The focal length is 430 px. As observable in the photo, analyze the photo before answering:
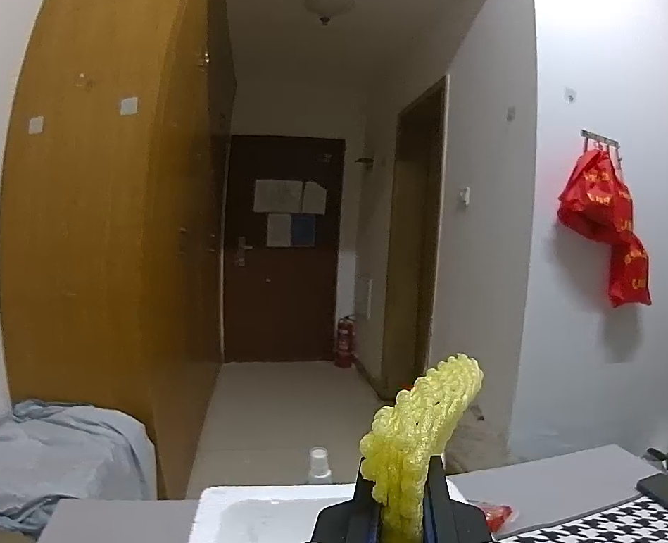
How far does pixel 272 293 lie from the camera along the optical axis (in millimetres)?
3881

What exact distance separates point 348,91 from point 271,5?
1618mm

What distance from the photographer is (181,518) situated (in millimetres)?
449

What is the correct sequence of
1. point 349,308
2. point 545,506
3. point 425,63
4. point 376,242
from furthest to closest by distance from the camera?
point 349,308
point 376,242
point 425,63
point 545,506

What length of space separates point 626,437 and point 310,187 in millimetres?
3170

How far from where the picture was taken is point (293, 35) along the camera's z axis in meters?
2.801

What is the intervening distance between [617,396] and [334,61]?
3.122 m

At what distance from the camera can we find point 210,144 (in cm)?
264.5

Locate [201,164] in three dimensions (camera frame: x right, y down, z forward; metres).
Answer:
(-0.771, -0.638, 2.393)

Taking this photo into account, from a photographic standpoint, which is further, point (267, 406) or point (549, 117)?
point (267, 406)

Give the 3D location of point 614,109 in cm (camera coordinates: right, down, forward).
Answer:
(107.5, -71.9, 140.1)

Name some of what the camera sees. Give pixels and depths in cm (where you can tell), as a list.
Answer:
- white foam box [248,515]: 25.1 cm
- yellow foam net [417,431]

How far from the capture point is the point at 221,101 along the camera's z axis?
285.3 centimetres

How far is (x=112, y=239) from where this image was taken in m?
1.255

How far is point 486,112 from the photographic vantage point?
1.717m

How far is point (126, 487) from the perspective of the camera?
3.455 feet

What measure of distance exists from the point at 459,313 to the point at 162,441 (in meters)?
1.361

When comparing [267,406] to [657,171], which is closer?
[657,171]
